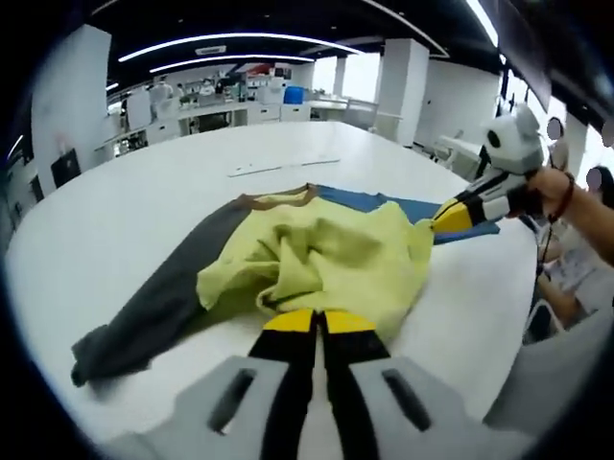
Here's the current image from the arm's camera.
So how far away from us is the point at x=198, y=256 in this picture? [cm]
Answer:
22.0
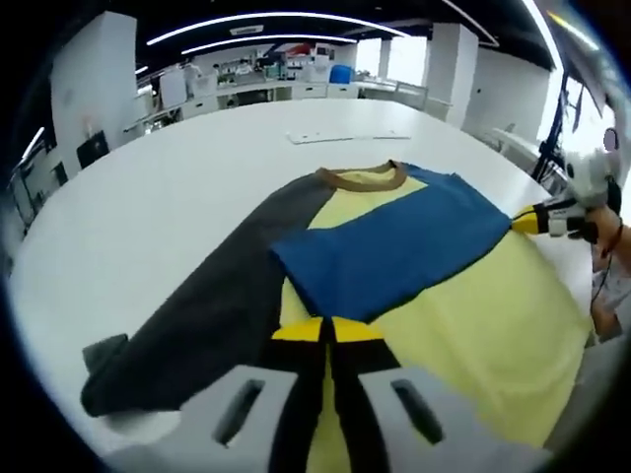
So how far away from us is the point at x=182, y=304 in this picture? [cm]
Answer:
12.7
